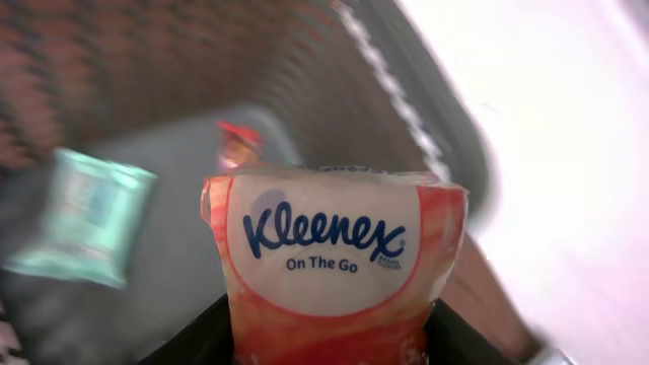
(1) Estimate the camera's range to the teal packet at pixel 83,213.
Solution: ~33 cm
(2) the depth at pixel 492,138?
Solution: ~55 cm
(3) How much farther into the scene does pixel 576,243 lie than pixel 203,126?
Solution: ~7 cm
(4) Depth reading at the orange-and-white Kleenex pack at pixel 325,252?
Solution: ~7 cm
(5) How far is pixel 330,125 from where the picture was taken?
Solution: ~41 cm
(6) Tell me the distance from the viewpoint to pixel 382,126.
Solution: ~35 cm
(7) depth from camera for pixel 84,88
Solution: ~29 cm
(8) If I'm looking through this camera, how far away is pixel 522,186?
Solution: ~54 cm
